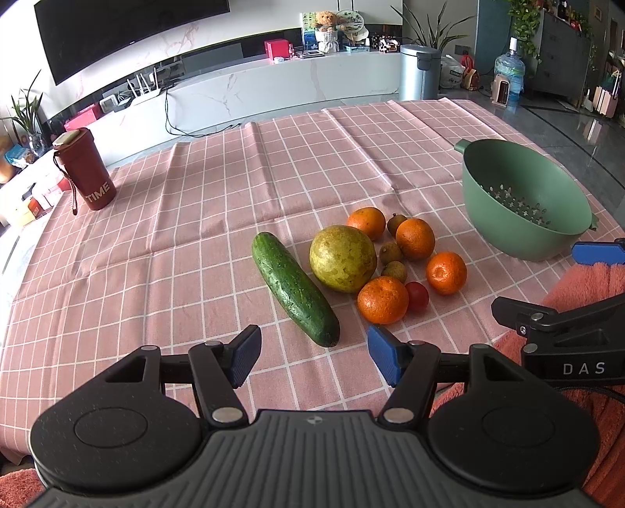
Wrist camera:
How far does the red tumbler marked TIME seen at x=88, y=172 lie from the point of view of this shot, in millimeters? The red tumbler marked TIME seen at x=88, y=172 sits about 404 millimeters away.
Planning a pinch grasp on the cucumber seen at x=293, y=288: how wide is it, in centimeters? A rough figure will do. The cucumber seen at x=293, y=288: about 4 centimeters.
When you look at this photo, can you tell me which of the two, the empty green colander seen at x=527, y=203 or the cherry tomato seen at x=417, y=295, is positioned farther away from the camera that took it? That would be the empty green colander.
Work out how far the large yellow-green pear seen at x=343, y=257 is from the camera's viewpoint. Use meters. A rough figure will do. Approximately 0.26 meters.
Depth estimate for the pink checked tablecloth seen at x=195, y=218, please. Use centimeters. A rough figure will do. Somewhere near 40 centimeters.
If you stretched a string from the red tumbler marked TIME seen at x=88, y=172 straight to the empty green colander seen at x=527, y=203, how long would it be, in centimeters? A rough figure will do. Estimated: 77 centimeters.
